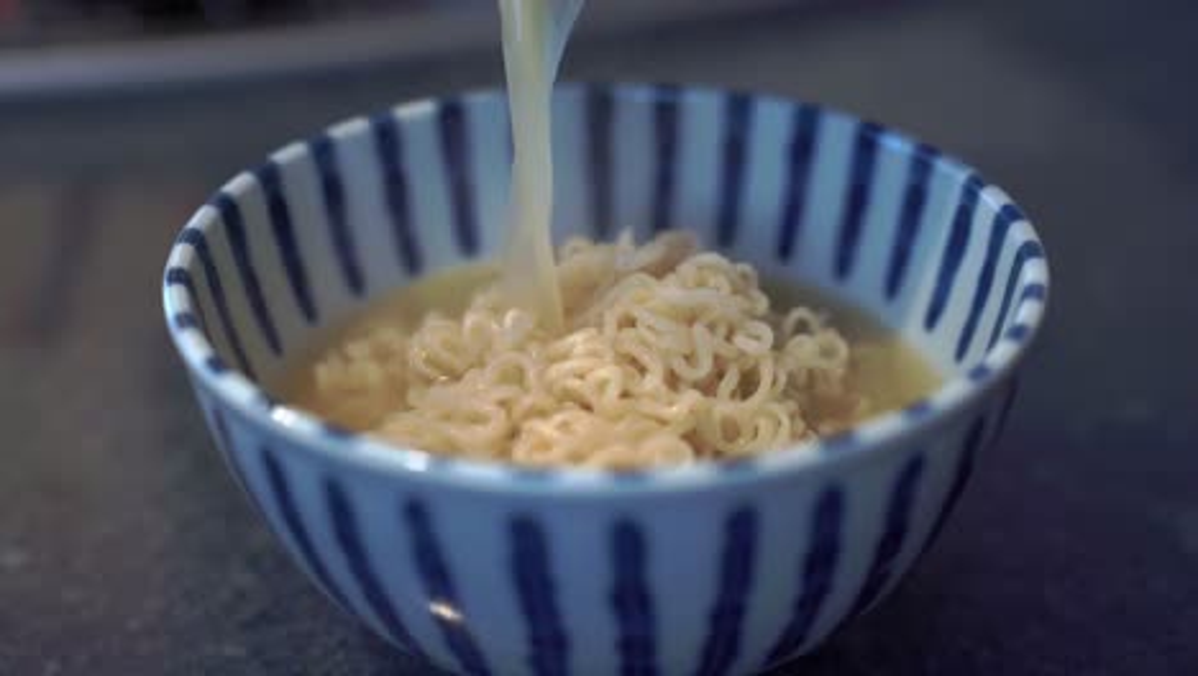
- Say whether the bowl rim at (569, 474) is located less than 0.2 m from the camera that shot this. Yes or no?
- No
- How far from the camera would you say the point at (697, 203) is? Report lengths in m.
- Roughly 0.508 m
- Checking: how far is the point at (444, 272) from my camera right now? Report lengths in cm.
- Roughly 50.7 cm
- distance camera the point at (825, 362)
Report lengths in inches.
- Roughly 17.9 in
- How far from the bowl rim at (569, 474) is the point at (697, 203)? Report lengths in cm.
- Roughly 18.1 cm
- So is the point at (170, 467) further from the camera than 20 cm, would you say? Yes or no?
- Yes
